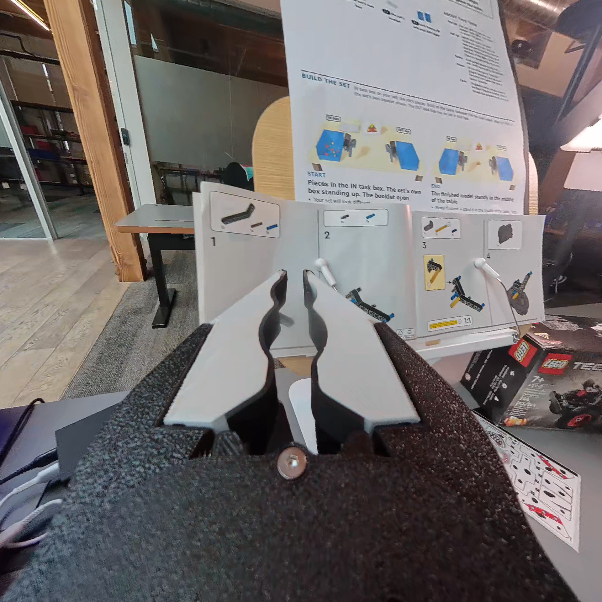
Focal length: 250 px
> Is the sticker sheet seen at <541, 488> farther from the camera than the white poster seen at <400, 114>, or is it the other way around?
The sticker sheet
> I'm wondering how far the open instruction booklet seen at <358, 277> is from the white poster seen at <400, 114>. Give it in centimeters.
About 16.2 cm
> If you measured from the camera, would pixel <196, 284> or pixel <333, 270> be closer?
Pixel <333, 270>
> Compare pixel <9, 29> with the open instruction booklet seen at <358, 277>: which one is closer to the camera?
The open instruction booklet seen at <358, 277>
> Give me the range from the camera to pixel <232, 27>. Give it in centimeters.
About 259.3 cm
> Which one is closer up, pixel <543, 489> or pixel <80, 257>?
Pixel <543, 489>
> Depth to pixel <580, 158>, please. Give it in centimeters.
About 43.2 cm
